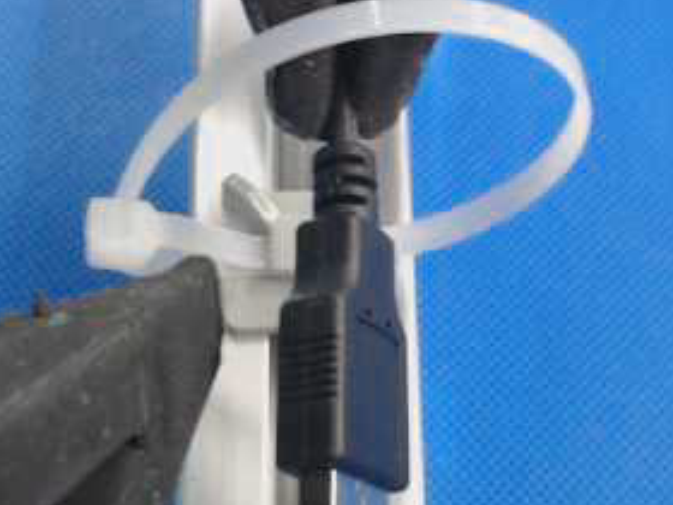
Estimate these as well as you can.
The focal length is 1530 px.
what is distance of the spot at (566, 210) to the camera approximately 9.5 inches
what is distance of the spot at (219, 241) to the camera approximately 7.8 inches
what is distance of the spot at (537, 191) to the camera approximately 7.4 inches
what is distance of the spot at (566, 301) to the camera approximately 9.1 inches
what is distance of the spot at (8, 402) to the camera approximately 4.2 inches
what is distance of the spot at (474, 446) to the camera approximately 8.6 inches
